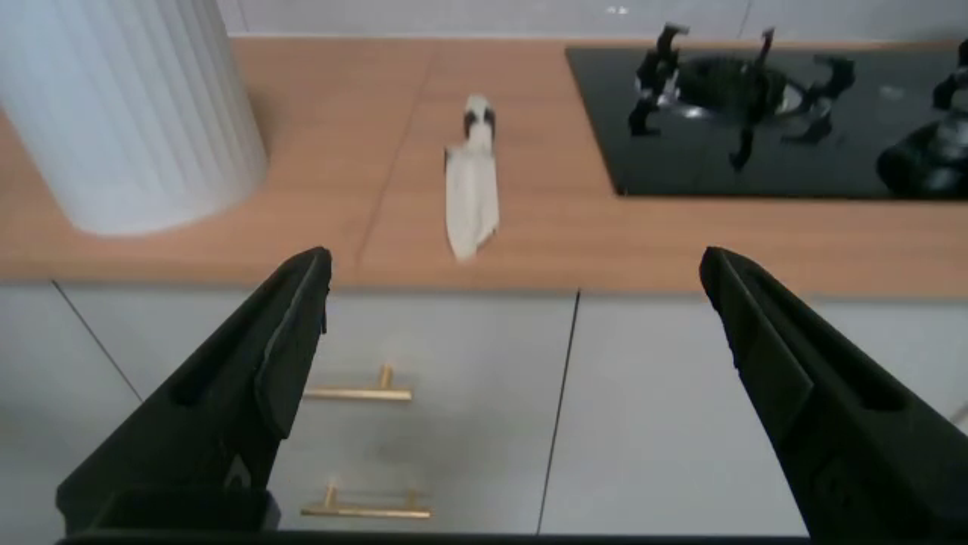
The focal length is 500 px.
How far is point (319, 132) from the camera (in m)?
0.497
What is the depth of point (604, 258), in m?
0.348
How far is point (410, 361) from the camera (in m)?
0.431
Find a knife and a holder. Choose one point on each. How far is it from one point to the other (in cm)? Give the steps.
Knife: pixel (472, 191), depth ~ 38.8 cm
Holder: pixel (130, 105), depth ~ 30.9 cm
Offset in the image plane ~ 21.8 cm
Depth offset = 38.8 - 30.9 = 7.9 cm
Total distance = sqrt(offset in the image plane**2 + depth offset**2) = sqrt(21.8**2 + 7.9**2) = 23.2 cm
